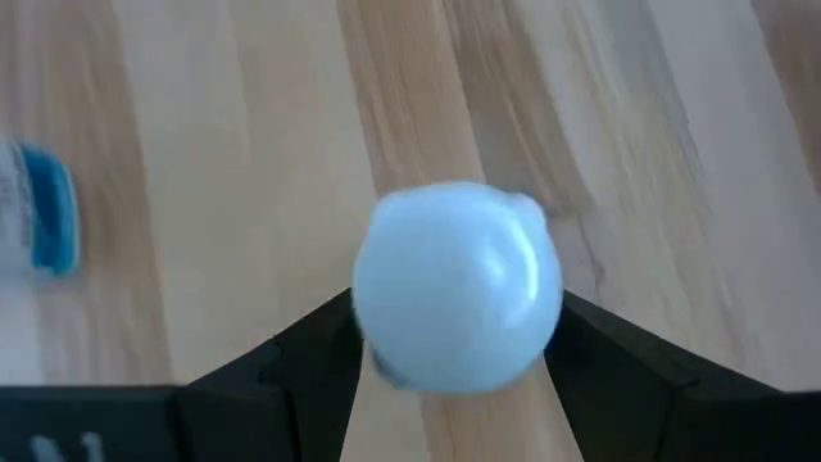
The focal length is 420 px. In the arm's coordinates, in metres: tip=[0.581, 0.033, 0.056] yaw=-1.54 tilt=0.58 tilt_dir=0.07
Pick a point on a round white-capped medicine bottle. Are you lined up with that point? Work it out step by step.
Round white-capped medicine bottle: pixel (457, 285)
Where the gripper would land: (454, 304)
Error right in the picture ≈ -0.002 m
Error up in the picture ≈ 0.001 m
Picture right, in the arm's axes = (cos(yaw), sin(yaw)) = (cos(-1.54), sin(-1.54)) = (0.031, -1.000)
Picture up, in the arm's axes = (-sin(yaw), cos(yaw)) = (1.000, 0.031)
Move = error right * picture right + error up * picture up = -0.002 * (0.031, -1.000) + 0.001 * (1.000, 0.031) = (0.001, 0.002) m
New position = tip + move = (0.581, 0.033) + (0.001, 0.002) = (0.582, 0.035) m
Distance to move = sqrt(0.001^2 + 0.002^2) = 0.002 m
Lined up (within 0.02 m)? 0.002 < 0.02, so yes
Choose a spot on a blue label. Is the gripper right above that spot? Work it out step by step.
Blue label: pixel (40, 212)
Where the gripper would land: (454, 304)
Error right in the picture ≈ -0.137 m
Error up in the picture ≈ 0.030 m
Picture right, in the arm's axes = (cos(yaw), sin(yaw)) = (cos(-1.54), sin(-1.54)) = (0.031, -1.000)
Picture up, in the arm's axes = (-sin(yaw), cos(yaw)) = (1.000, 0.031)
Move = error right * picture right + error up * picture up = -0.137 * (0.031, -1.000) + 0.030 * (1.000, 0.031) = (0.026, 0.138) m
New position = tip + move = (0.581, 0.033) + (0.026, 0.138) = (0.607, 0.171) m
Distance to move = sqrt(0.026^2 + 0.138^2) = 0.140 m
Lined up (within 0.02 m)? 0.140 >= 0.02, so no
